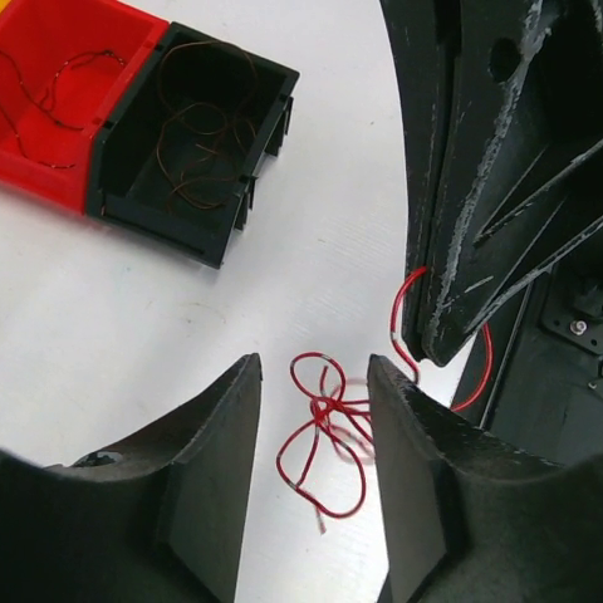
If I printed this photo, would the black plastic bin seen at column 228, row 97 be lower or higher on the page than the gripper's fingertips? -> higher
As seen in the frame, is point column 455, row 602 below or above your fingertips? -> below
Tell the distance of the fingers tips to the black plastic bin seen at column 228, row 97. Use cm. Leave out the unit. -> 39
